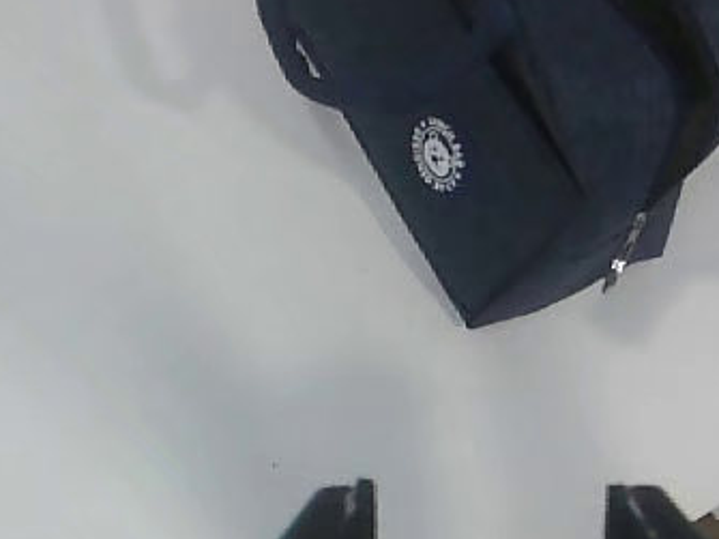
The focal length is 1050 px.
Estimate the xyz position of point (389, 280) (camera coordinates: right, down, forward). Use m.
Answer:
(0.015, 0.005, 0.519)

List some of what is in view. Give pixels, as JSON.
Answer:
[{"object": "bag", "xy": [516, 44]}]

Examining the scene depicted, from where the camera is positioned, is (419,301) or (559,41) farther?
(419,301)

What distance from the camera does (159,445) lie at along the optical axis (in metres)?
0.47

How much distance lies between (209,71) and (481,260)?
7.36 inches

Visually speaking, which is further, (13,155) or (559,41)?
(13,155)

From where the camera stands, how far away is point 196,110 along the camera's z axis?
1.777 feet

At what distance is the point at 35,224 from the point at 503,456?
24.0 centimetres

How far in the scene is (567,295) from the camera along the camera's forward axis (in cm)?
51.9

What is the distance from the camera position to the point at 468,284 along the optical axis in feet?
1.55

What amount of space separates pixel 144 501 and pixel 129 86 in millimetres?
207

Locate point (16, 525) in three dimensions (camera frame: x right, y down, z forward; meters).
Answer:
(-0.138, 0.104, 0.447)

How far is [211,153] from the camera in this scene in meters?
0.53

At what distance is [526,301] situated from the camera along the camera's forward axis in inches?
18.90

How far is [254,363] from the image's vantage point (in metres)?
0.49

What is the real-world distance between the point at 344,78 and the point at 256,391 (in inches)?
5.78

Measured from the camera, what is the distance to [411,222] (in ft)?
1.66
